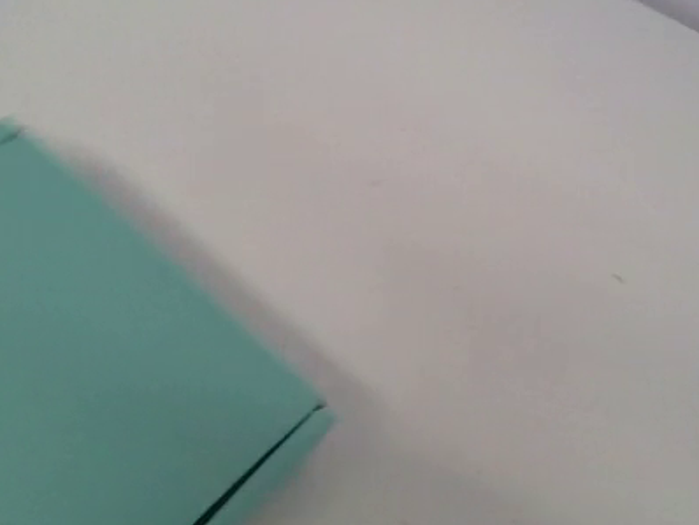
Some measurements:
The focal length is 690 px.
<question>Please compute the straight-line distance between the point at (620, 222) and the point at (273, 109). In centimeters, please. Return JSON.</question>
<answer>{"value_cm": 18}</answer>
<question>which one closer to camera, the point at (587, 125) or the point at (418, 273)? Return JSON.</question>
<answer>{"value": "point at (418, 273)"}</answer>
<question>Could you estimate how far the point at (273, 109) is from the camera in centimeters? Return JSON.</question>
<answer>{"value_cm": 33}</answer>
